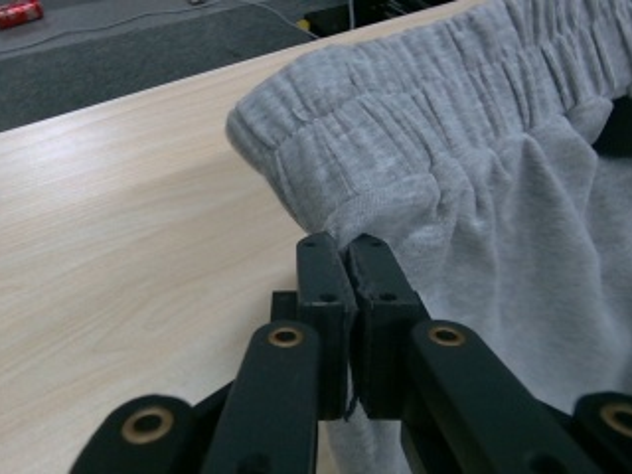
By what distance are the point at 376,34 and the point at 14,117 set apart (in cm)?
104.1

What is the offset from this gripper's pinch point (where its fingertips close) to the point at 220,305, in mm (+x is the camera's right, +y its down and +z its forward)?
(-59, 30, 120)

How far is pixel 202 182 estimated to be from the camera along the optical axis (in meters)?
0.278

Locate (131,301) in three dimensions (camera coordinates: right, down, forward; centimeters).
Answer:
(-9.9, 3.4, 22.7)

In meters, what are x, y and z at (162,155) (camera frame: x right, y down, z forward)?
(-0.103, -0.055, 0.286)

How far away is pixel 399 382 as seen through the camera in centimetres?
7.5

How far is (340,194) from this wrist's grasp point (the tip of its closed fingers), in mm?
20

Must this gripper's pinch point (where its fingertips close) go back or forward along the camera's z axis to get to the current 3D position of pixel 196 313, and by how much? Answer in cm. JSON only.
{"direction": "forward", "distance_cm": 11.6}

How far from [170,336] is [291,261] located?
8.0 centimetres

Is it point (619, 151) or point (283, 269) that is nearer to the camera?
point (619, 151)

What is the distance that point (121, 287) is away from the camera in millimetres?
230

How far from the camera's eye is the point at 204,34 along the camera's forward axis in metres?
1.362

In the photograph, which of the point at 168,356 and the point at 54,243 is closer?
the point at 168,356

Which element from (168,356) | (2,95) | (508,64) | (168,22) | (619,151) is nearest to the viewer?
(508,64)

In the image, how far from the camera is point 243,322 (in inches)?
9.10

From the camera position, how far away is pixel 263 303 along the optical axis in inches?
9.39

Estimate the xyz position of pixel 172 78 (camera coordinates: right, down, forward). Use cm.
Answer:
(-41.6, -46.1, 122.9)

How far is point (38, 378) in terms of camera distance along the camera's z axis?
199 mm

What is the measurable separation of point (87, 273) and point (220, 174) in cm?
10.2

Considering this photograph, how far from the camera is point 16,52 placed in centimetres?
118.2

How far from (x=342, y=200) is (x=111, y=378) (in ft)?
0.541

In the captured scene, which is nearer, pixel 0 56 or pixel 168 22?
pixel 0 56

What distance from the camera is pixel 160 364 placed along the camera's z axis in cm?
21.2

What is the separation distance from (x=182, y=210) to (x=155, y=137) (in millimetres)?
66

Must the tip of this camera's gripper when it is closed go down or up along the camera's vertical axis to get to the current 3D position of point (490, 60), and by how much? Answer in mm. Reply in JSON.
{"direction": "up", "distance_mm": 59}

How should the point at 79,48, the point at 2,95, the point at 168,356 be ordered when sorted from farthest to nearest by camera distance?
the point at 79,48 > the point at 2,95 > the point at 168,356

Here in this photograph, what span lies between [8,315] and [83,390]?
0.190 feet
